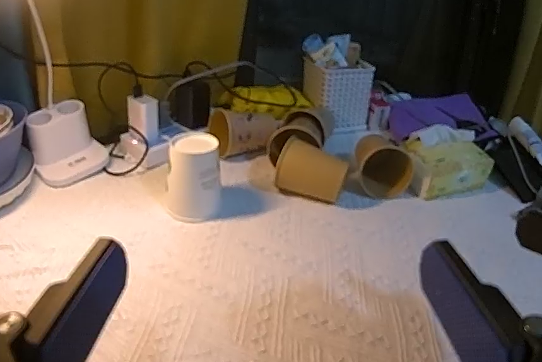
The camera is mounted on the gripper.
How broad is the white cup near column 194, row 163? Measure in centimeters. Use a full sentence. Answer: Width-wise, the white cup near column 194, row 163 comes in at 5.6 cm.
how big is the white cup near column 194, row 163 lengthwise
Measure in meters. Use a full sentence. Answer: The longest visible dimension of the white cup near column 194, row 163 is 0.098 m.
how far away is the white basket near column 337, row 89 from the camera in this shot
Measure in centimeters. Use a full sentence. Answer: The estimated depth of the white basket near column 337, row 89 from the camera is 62.5 cm.
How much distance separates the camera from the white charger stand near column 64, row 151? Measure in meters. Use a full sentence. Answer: From the lens, the white charger stand near column 64, row 151 is about 0.473 m away.
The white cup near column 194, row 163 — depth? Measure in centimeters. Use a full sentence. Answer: The white cup near column 194, row 163 is at a depth of 39.9 cm.
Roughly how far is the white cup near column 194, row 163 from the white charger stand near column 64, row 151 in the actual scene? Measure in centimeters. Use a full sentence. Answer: The segment joining the white cup near column 194, row 163 and the white charger stand near column 64, row 151 has a length of 21.4 cm.
